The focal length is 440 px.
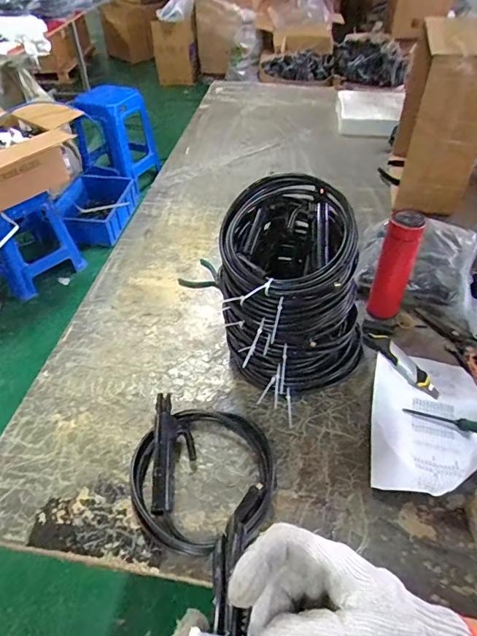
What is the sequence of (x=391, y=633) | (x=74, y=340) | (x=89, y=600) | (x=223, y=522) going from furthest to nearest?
(x=89, y=600)
(x=74, y=340)
(x=223, y=522)
(x=391, y=633)

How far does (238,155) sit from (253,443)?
1084 millimetres

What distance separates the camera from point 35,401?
793 millimetres

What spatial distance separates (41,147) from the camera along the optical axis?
6.205ft

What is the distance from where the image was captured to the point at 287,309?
68.2 cm

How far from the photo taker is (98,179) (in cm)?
262.8

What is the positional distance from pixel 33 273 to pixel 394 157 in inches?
67.98

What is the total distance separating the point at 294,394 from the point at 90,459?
1.194 feet

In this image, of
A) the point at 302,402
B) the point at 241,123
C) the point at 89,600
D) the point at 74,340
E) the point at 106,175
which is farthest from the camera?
the point at 106,175

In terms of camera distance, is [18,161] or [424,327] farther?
[18,161]

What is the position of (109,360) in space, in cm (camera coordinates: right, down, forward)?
(-25.4, 8.4, 85.8)

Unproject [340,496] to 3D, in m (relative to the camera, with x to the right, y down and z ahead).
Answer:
(0.159, 0.276, 0.677)

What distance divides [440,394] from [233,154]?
1.050m

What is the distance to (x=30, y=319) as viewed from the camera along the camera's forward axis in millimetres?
2158

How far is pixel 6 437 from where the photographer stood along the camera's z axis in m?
0.747

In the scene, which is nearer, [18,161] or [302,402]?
[302,402]

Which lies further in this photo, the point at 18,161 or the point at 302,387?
the point at 18,161

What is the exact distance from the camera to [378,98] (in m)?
1.739

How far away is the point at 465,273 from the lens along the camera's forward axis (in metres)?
0.979

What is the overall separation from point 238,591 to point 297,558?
4.3 centimetres

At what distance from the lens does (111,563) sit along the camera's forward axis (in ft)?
2.029

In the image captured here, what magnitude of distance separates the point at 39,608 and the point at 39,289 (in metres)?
1.486

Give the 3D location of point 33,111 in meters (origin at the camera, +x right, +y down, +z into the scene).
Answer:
(-0.954, -0.961, 2.032)
